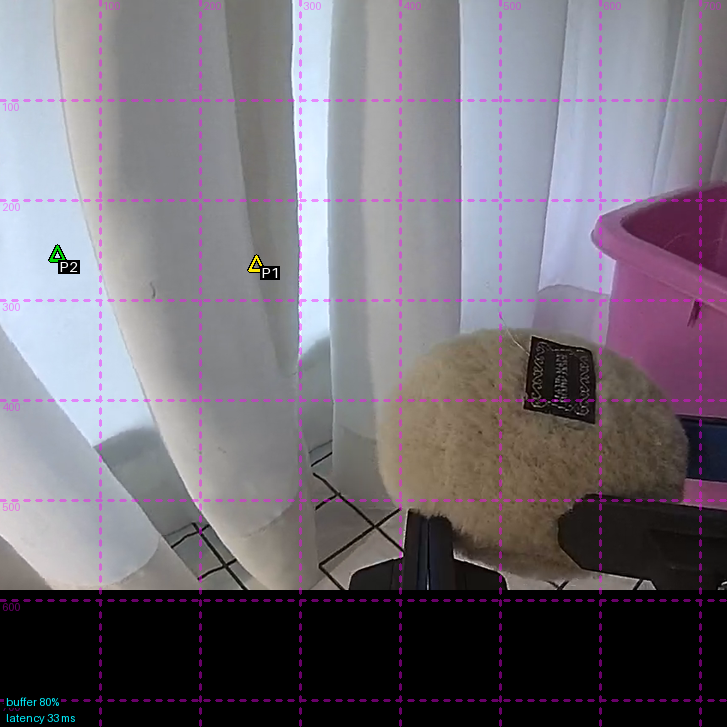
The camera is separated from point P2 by 233 millimeters.
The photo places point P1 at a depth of 231 millimeters.
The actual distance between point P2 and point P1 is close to 109 millimeters.
